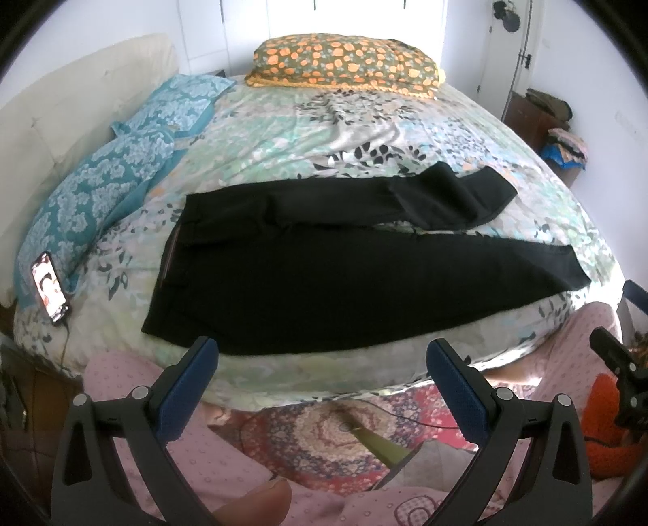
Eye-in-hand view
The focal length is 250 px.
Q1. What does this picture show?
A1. A pair of black pants is laid out on a bed with a floral sheet, with patterned pillows and a phone also on the bed and gripper jaws in the foreground.

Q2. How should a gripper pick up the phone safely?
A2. Grip it gently by its side edges, without pressing on the screen or pulling on the attached cable.

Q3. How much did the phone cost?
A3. Can't tell from the photo.

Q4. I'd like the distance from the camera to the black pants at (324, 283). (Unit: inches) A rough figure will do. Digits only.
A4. 15

